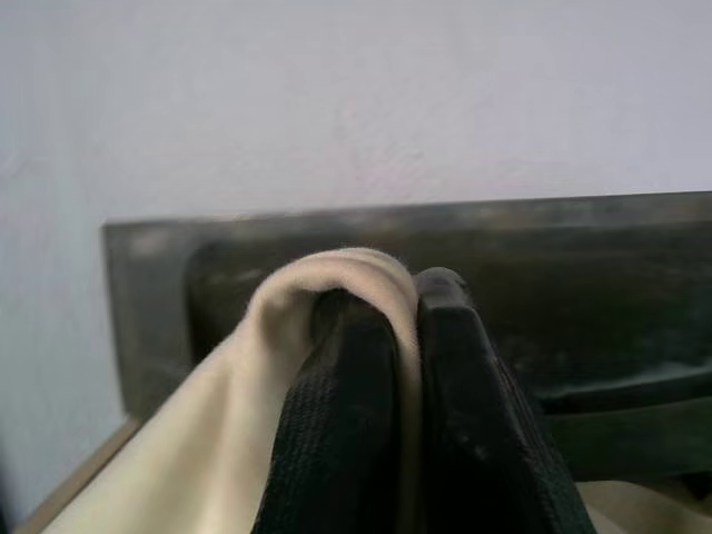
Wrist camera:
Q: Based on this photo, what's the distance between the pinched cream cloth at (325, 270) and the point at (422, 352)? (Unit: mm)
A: About 22 mm.
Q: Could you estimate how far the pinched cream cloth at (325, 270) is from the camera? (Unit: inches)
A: It's roughly 3.0 in from the lens.
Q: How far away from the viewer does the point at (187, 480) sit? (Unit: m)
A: About 0.085 m from the camera.
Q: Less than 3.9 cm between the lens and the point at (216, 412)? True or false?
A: False.
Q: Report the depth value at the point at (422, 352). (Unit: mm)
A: Around 67 mm.
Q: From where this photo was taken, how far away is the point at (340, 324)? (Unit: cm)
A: About 6.9 cm.
